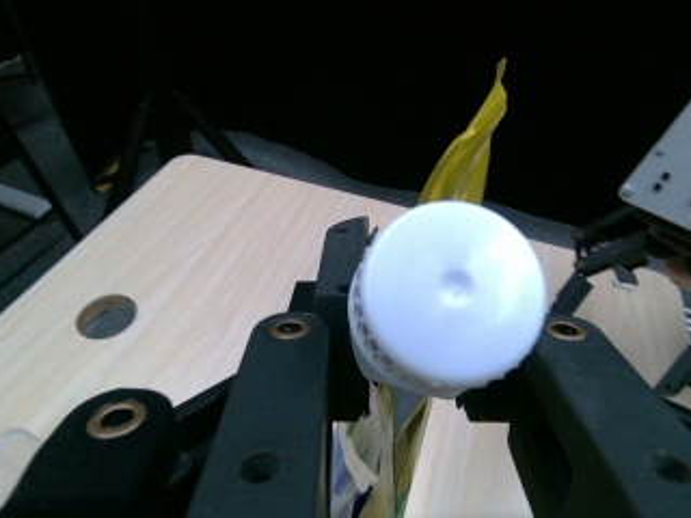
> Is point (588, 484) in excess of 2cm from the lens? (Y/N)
Y
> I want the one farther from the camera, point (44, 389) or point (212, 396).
point (44, 389)
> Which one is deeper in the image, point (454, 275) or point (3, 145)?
point (3, 145)
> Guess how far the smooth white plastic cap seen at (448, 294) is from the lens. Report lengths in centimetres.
7.0cm
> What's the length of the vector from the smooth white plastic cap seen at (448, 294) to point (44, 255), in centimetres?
149.9cm
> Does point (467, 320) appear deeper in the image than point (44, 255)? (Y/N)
N
